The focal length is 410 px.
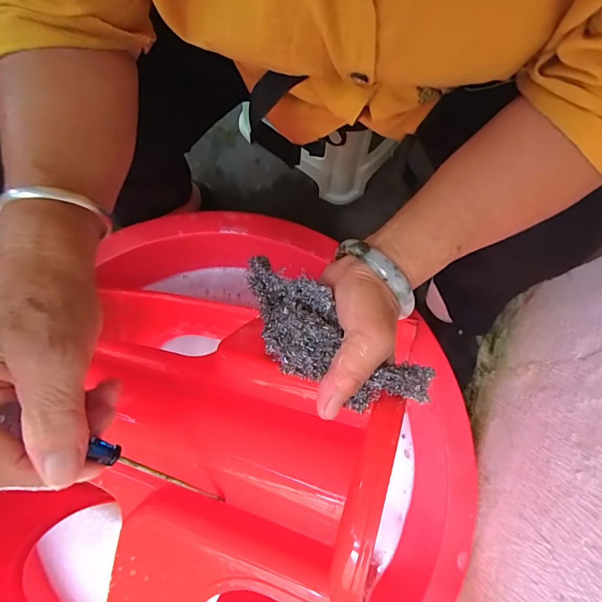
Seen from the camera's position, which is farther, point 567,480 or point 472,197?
point 567,480

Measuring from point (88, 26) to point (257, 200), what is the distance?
0.547 meters

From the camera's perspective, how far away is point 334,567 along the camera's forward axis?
0.656 ft

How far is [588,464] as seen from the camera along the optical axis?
15.48 inches

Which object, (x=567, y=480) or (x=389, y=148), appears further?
(x=389, y=148)

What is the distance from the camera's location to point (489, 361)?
70.1 cm

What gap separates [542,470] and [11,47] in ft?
1.992

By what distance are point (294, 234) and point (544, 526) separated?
1.510ft

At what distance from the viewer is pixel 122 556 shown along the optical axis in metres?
0.241

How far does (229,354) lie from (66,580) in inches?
19.91

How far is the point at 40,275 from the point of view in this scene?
198 mm

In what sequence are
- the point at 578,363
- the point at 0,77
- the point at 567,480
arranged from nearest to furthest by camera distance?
the point at 0,77, the point at 567,480, the point at 578,363

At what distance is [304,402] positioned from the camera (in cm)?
27.3

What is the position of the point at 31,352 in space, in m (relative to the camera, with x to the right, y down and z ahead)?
(-0.113, 0.022, 0.171)

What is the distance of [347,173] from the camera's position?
2.433ft

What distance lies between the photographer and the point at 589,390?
1.440ft

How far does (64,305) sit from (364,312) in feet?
0.534

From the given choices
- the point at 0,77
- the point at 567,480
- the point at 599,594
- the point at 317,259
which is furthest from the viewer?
the point at 317,259

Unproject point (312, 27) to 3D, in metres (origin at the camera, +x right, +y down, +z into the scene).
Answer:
(0.007, -0.169, 0.251)

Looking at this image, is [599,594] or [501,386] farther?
[501,386]

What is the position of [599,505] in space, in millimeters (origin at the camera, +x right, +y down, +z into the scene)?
(265, 182, 361)

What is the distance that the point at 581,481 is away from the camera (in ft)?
1.292

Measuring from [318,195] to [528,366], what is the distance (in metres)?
0.483
